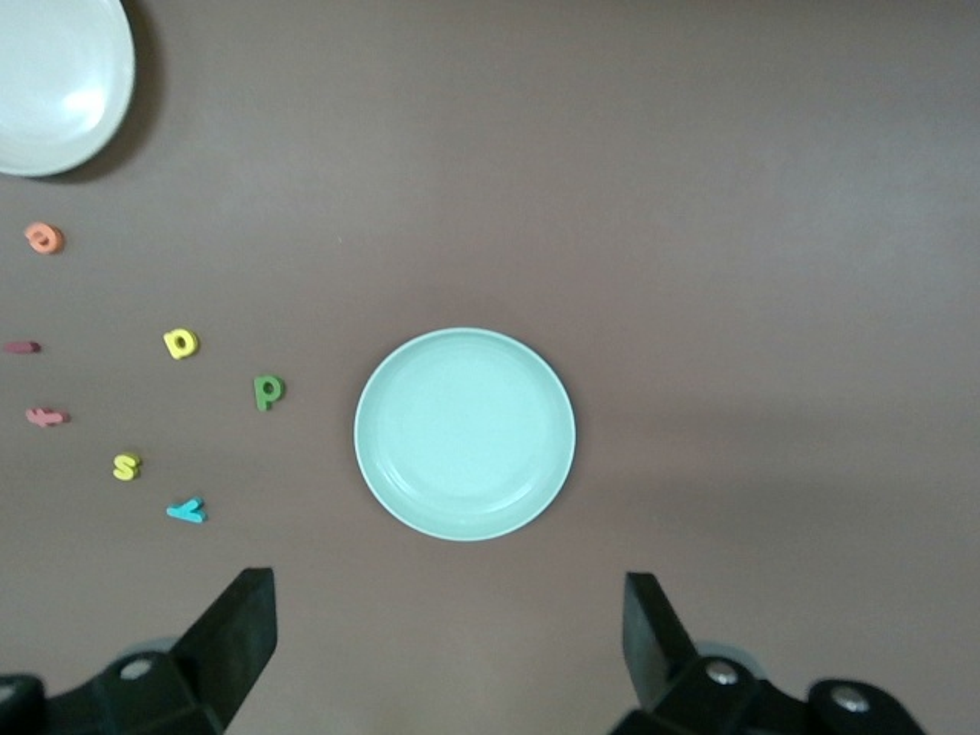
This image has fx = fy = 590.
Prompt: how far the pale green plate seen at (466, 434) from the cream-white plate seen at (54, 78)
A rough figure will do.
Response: That's roughly 48 centimetres.

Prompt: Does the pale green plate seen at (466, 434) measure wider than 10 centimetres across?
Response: yes

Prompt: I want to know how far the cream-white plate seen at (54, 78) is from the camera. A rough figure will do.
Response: Roughly 51 centimetres from the viewpoint.

